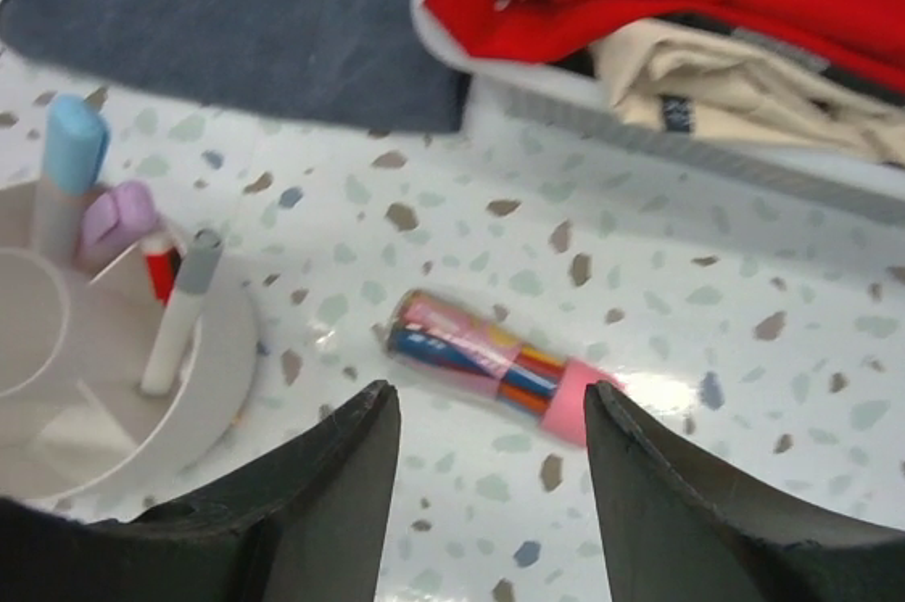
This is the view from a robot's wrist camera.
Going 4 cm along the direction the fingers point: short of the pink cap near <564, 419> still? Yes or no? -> yes
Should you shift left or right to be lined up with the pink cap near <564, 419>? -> right
